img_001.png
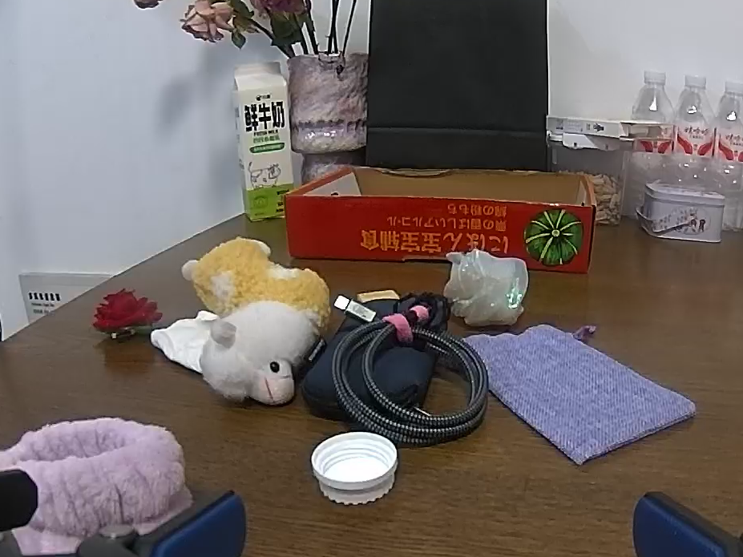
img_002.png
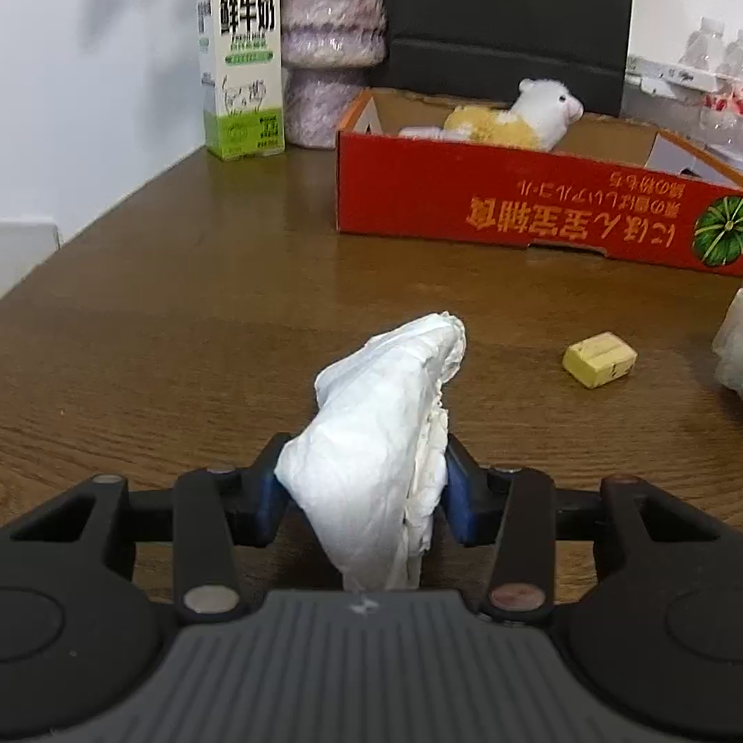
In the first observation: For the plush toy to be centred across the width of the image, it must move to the right.
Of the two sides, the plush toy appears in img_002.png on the right.
